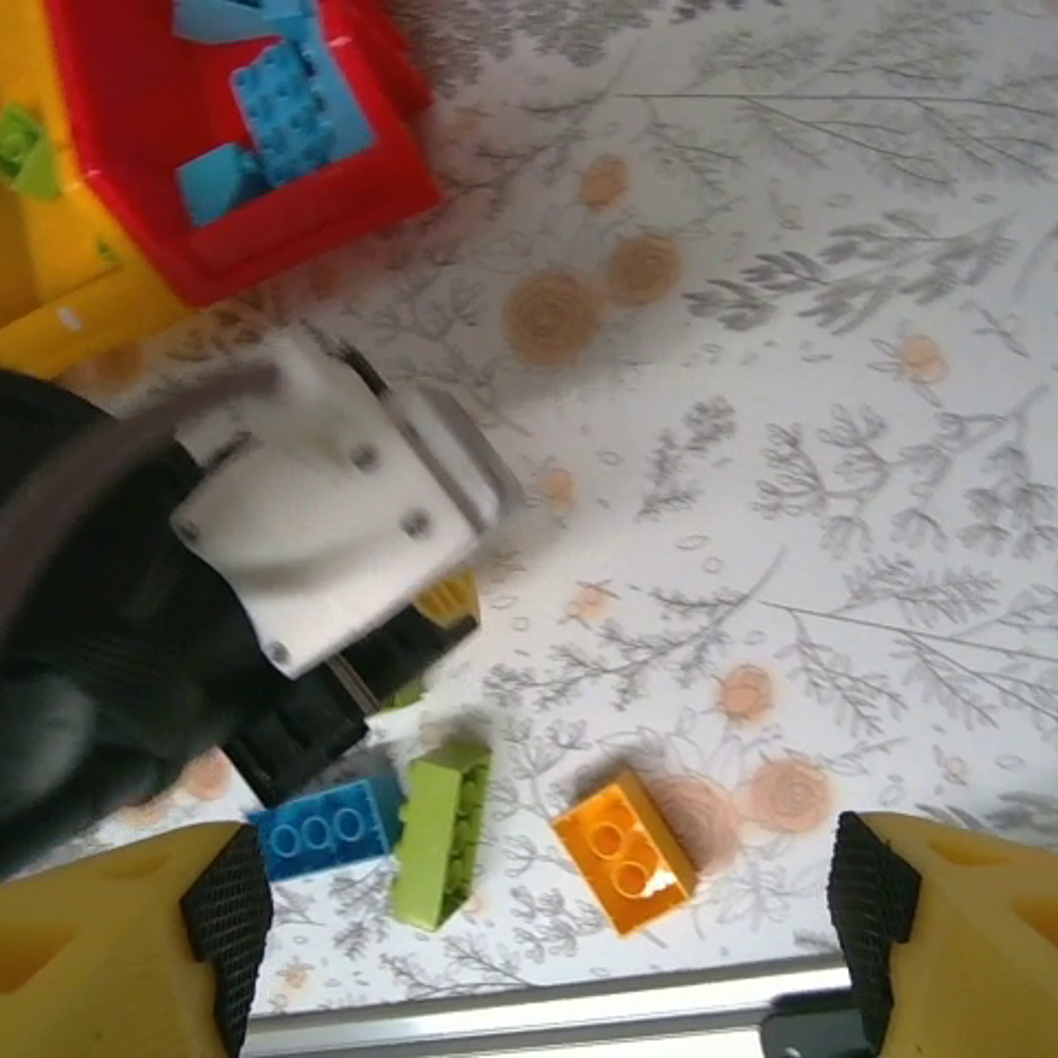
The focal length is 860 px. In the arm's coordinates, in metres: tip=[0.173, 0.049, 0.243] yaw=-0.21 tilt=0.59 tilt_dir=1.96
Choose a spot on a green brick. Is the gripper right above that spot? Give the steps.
Green brick: at (439, 814)
Going straight down, the gripper lands at: (767, 645)
Offset right in the image ≈ -0.118 m
Offset up in the image ≈ -0.061 m
Image right, in the arm's axes = (cos(yaw), sin(yaw)) = (cos(-0.21), sin(-0.21)) = (0.978, -0.208)
Image up, in the arm's axes = (-sin(yaw), cos(yaw)) = (0.208, 0.978)
Move = offset right × image right + offset up × image up = -0.118 × (0.978, -0.208) + (-0.061) × (0.208, 0.978) = (-0.128, -0.035) m
Target = tip + move = (0.173, 0.049) + (-0.128, -0.035) = (0.045, 0.014) m
Length of the move = √((-0.128)² + (-0.035)²) = 0.133 m
Lined up (within 0.02 m)? 0.133 ≥ 0.02, so no
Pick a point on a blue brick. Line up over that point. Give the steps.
Blue brick: at (347, 825)
Going straight down, the gripper lands at: (767, 645)
Offset right in the image ≈ -0.165 m
Offset up in the image ≈ -0.073 m
Image right, in the arm's axes = (cos(yaw), sin(yaw)) = (cos(-0.21), sin(-0.21)) = (0.978, -0.208)
Image up, in the arm's axes = (-sin(yaw), cos(yaw)) = (0.208, 0.978)
Move = offset right × image right + offset up × image up = -0.165 × (0.978, -0.208) + (-0.073) × (0.208, 0.978) = (-0.177, -0.037) m
Target = tip + move = (0.173, 0.049) + (-0.177, -0.037) = (-0.004, 0.012) m
Length of the move = √((-0.177)² + (-0.037)²) = 0.181 m
Lined up already (within 0.02 m)? 0.181 ≥ 0.02, so no
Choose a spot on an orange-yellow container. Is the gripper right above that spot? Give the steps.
Orange-yellow container: at (14, 281)
Going straight down, the gripper lands at: (767, 645)
Offset right in the image ≈ -0.350 m
Offset up in the image ≈ 0.176 m
Image right, in the arm's axes = (cos(yaw), sin(yaw)) = (cos(-0.21), sin(-0.21)) = (0.978, -0.208)
Image up, in the arm's axes = (-sin(yaw), cos(yaw)) = (0.208, 0.978)
Move = offset right × image right + offset up × image up = -0.350 × (0.978, -0.208) + 0.176 × (0.208, 0.978) = (-0.306, 0.245) m
Target = tip + move = (0.173, 0.049) + (-0.306, 0.245) = (-0.133, 0.294) m
Length of the move = √((-0.306)² + 0.245²) = 0.392 m
Lined up (within 0.02 m)? 0.392 ≥ 0.02, so no
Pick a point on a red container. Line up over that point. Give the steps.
Red container: at (150, 104)
Going straight down, the gripper lands at: (767, 645)
Offset right in the image ≈ -0.236 m
Offset up in the image ≈ 0.227 m
Image right, in the arm's axes = (cos(yaw), sin(yaw)) = (cos(-0.21), sin(-0.21)) = (0.978, -0.208)
Image up, in the arm's axes = (-sin(yaw), cos(yaw)) = (0.208, 0.978)
Move = offset right × image right + offset up × image up = -0.236 × (0.978, -0.208) + 0.227 × (0.208, 0.978) = (-0.184, 0.271) m
Target = tip + move = (0.173, 0.049) + (-0.184, 0.271) = (-0.011, 0.320) m
Length of the move = √((-0.184)² + 0.271²) = 0.328 m
Lined up already (within 0.02 m)? 0.328 ≥ 0.02, so no
